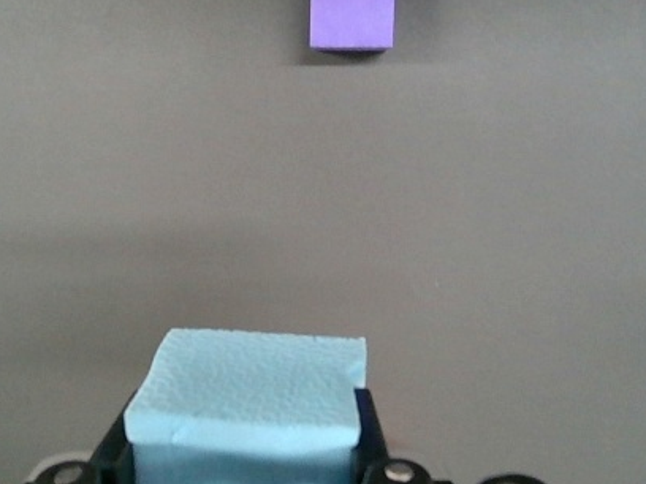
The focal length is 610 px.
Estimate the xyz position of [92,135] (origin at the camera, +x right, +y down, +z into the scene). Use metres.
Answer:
(-0.204, -0.095, 0.526)

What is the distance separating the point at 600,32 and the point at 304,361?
442 mm

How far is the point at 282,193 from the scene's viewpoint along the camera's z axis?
53.4 cm

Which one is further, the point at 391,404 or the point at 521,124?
the point at 391,404

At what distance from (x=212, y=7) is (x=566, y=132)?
31.0 cm

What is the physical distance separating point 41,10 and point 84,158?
0.432ft

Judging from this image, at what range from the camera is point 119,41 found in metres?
0.504

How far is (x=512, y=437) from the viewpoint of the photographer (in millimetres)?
588

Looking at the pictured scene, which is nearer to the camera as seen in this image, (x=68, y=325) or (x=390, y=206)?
(x=390, y=206)

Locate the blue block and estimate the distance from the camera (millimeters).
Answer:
(250,402), 143 millimeters

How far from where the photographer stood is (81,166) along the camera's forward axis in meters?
0.534

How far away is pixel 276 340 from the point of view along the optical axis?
183 millimetres

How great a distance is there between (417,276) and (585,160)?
0.553 ft

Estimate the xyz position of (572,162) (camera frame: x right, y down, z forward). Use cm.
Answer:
(20.6, -6.7, 52.1)

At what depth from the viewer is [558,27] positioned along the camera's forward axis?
49.3cm

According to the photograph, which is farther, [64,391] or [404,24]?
[64,391]

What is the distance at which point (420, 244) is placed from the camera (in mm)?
543

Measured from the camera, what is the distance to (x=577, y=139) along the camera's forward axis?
1.693 ft
